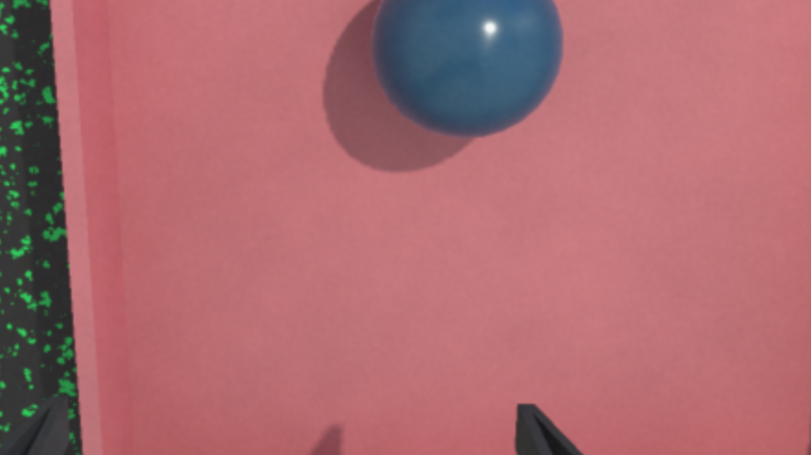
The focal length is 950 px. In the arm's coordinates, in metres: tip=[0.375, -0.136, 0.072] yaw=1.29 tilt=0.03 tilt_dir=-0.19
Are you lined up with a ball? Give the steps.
Ball: at (466, 43)
Going straight down, the gripper lands at: (291, 259)
Offset right in the image ≈ 0.030 m
Offset up in the image ≈ 0.057 m
Image right, in the arm's axes = (cos(yaw), sin(yaw)) = (cos(1.29), sin(1.29)) = (0.277, 0.961)
Image up, in the arm's axes = (-sin(yaw), cos(yaw)) = (-0.961, 0.277)
Move = offset right * image right + offset up * image up = 0.030 * (0.277, 0.961) + 0.057 * (-0.961, 0.277) = (-0.046, 0.045) m
Target = tip + move = (0.375, -0.136) + (-0.046, 0.045) = (0.329, -0.091) m
Distance to move = sqrt((-0.046)^2 + 0.045^2) = 0.064 m
Lined up (within 0.02 m)? 0.064 >= 0.02, so no
